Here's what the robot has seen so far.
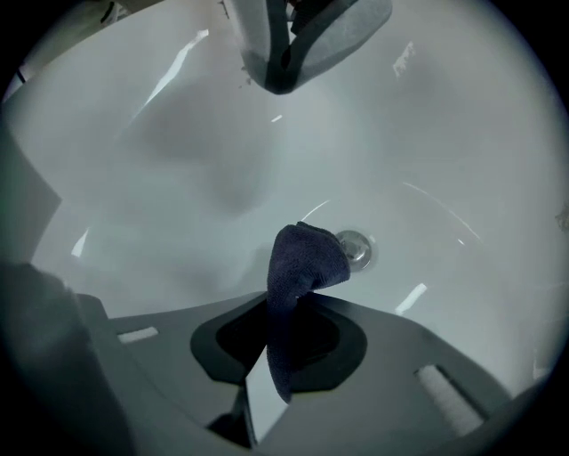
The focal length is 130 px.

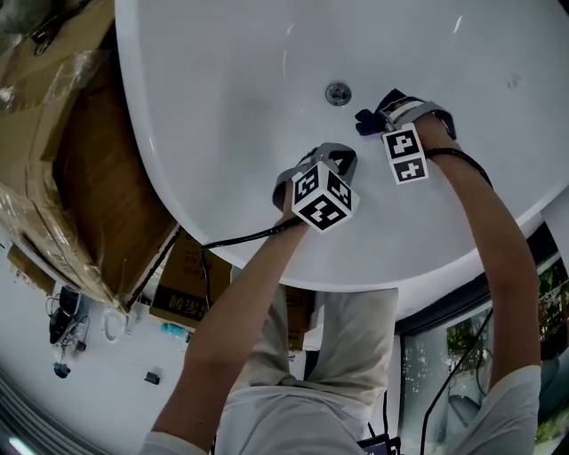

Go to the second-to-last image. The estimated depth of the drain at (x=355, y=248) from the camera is 21.1 cm.
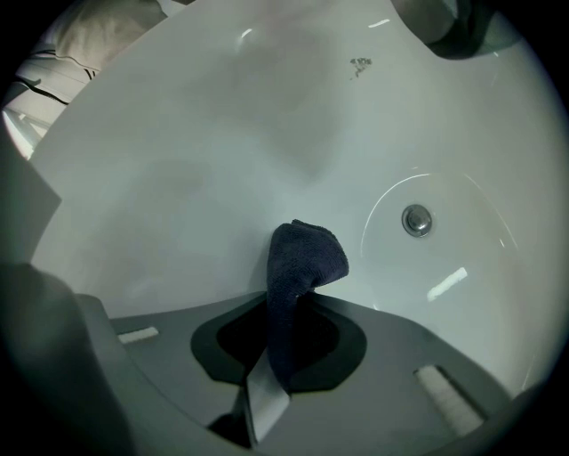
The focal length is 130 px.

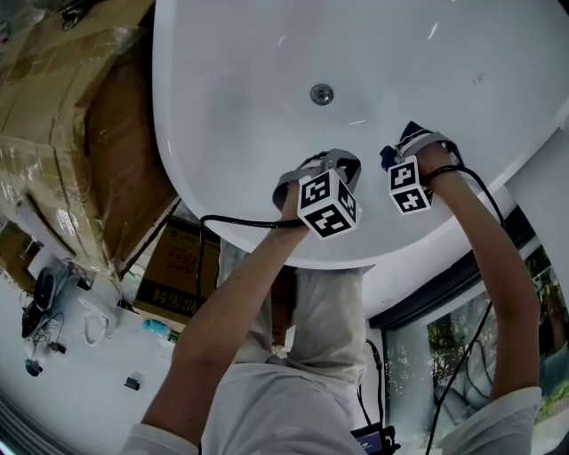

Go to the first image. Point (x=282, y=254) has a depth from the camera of 10.0 cm.
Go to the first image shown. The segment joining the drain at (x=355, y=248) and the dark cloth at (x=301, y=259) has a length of 15.7 cm.
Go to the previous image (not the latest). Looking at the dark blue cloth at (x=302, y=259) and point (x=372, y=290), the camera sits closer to the dark blue cloth at (x=302, y=259).
